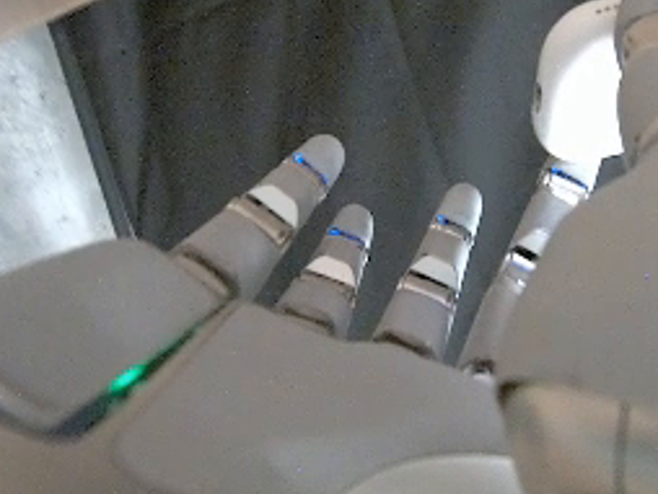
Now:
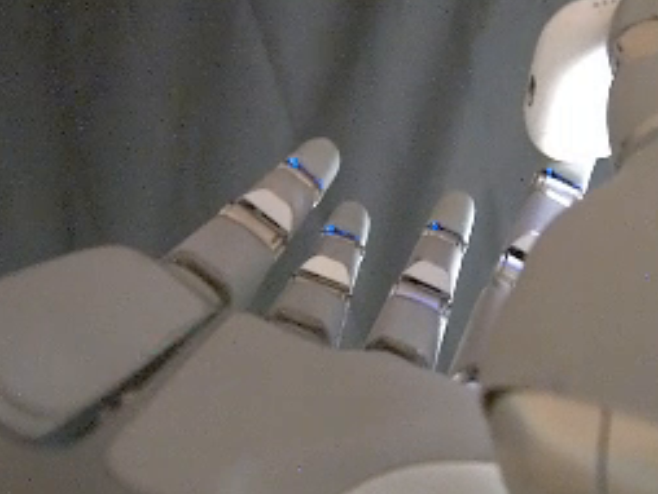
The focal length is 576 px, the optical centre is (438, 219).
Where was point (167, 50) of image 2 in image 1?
[367, 203]
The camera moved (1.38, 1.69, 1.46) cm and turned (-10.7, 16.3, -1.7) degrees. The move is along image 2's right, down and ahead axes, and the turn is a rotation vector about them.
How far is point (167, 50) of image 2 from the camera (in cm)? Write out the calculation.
In image 1: (367, 203)
Lens distortion: small, but non-square pixels can throw off triangulation
Depth ≈ 57.0 cm
